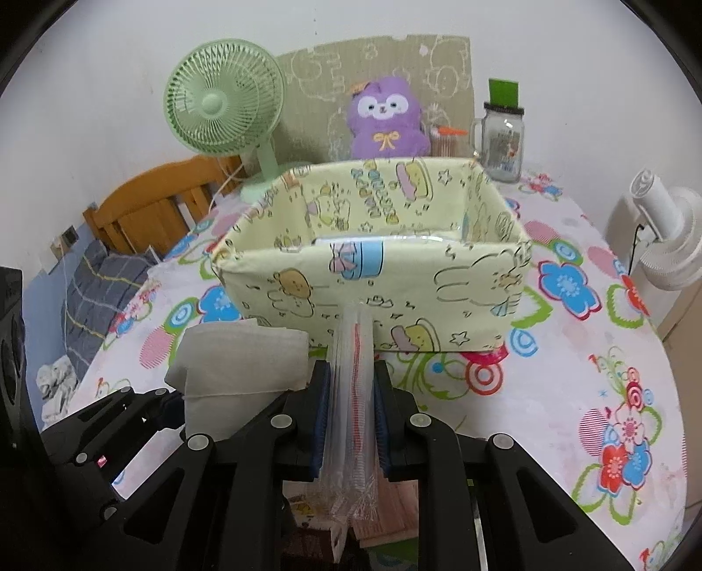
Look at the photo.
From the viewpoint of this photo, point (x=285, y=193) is 9.8 in away.
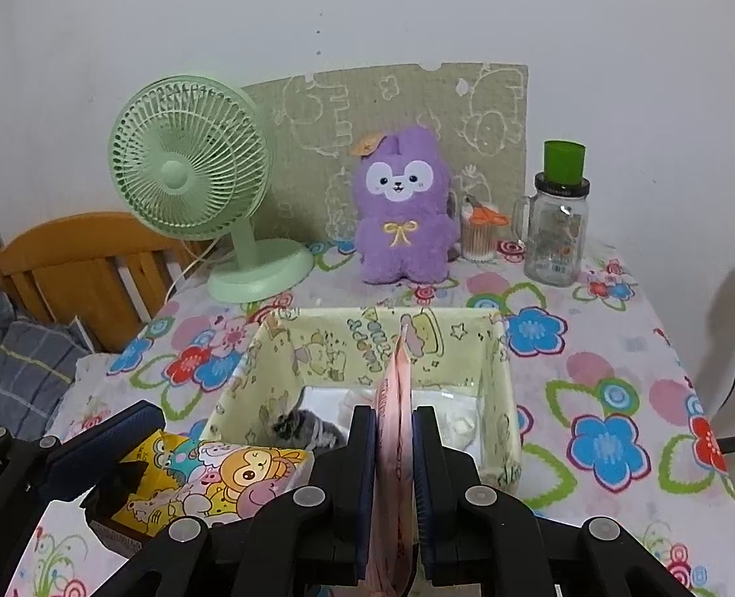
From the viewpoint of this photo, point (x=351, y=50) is 20.0 in away.
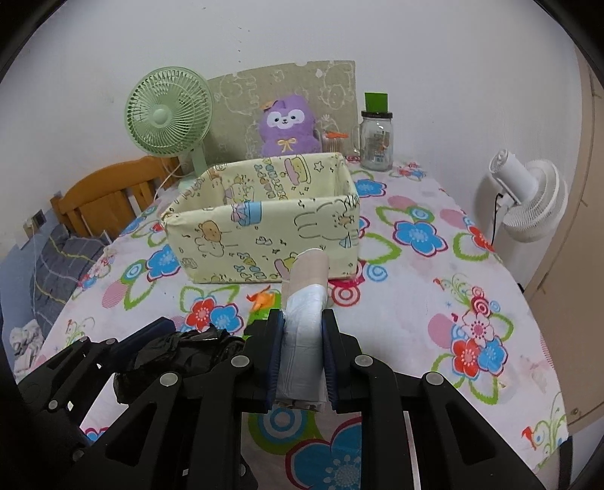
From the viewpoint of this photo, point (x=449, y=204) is 14.3 in away.
